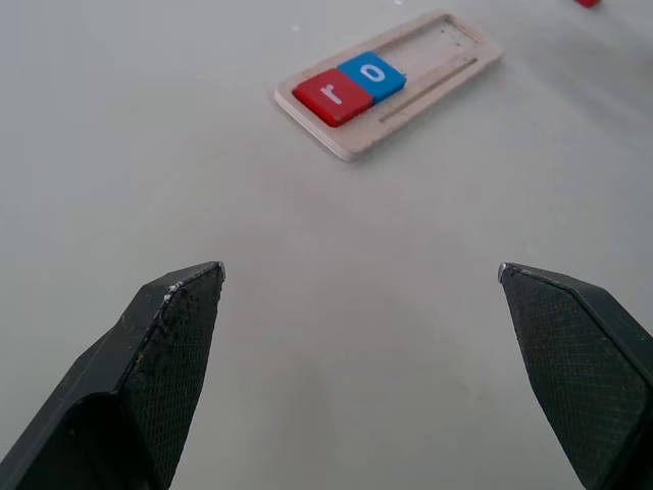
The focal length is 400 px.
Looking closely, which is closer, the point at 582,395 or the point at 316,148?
the point at 582,395

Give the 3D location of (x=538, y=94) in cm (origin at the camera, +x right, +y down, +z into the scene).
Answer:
(14.5, -10.4, 27.2)

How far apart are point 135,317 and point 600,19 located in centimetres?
44.8

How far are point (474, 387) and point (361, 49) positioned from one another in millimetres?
219

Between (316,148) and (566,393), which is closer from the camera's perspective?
(566,393)

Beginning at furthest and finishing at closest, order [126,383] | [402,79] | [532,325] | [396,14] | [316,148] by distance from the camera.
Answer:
[396,14]
[402,79]
[316,148]
[532,325]
[126,383]

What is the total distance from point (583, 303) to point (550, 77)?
279 millimetres

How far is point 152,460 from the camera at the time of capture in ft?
0.205

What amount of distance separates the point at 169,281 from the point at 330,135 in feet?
0.489

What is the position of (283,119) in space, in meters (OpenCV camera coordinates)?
(-0.022, -0.065, 0.206)

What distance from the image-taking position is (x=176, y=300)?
7.3 centimetres

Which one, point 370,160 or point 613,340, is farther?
point 370,160

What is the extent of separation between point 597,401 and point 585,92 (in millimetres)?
295

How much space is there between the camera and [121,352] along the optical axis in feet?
0.198

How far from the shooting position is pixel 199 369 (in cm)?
8.2

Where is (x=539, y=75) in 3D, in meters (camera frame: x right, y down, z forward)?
(0.153, -0.124, 0.286)

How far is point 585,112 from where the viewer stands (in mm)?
272

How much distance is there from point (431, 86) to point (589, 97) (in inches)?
4.97

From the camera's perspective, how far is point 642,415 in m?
0.057

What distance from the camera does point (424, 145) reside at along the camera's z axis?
22.1cm

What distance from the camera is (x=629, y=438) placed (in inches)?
2.30

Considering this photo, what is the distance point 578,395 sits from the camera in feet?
0.232

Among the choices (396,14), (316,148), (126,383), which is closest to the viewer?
(126,383)
